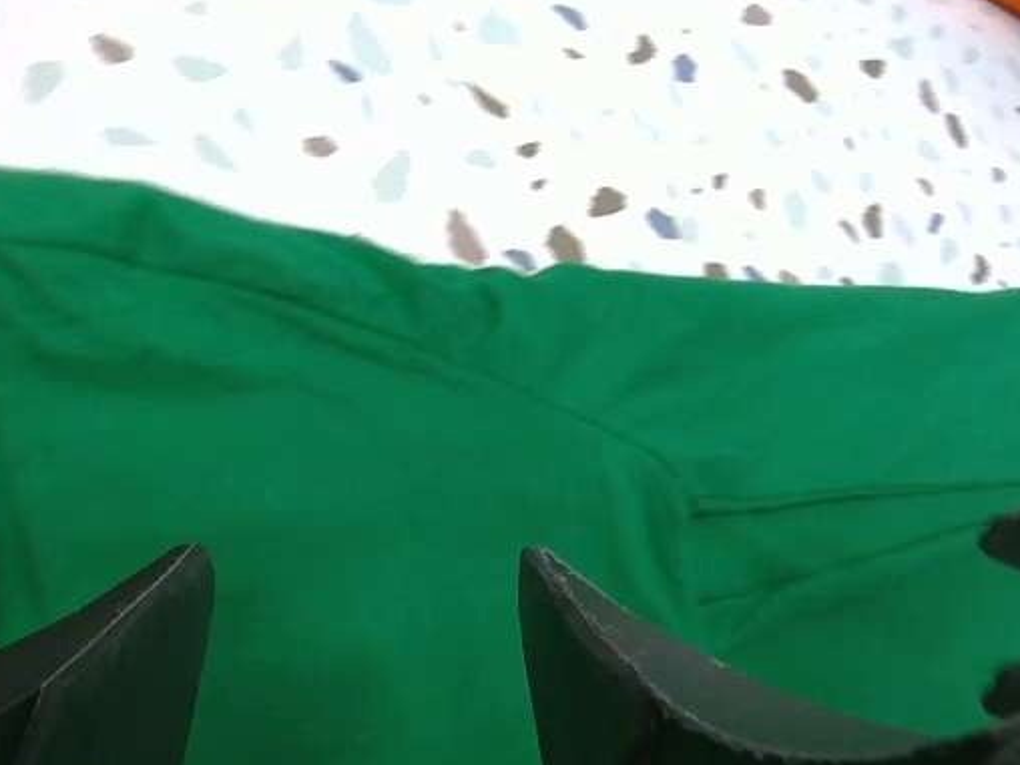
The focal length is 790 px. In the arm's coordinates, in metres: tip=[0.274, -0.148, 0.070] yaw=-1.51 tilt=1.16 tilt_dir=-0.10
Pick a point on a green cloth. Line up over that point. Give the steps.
Green cloth: pixel (69, 378)
Spot straight below the gripper: (290, 592)
Error right in the picture ≈ -0.057 m
Error up in the picture ≈ 0.046 m
Picture right, in the arm's axes = (cos(yaw), sin(yaw)) = (cos(-1.51), sin(-1.51)) = (0.061, -0.998)
Picture up, in the arm's axes = (-sin(yaw), cos(yaw)) = (0.998, 0.061)
Move = error right × picture right + error up × picture up = -0.057 × (0.061, -0.998) + 0.046 × (0.998, 0.061) = (0.042, 0.060) m
Target = tip + move = (0.274, -0.148) + (0.042, 0.060) = (0.316, -0.088) m
Length of the move = √(0.042² + 0.060²) = 0.073 m
Lined up before moving (within 0.02 m)? 0.073 ≥ 0.02, so no
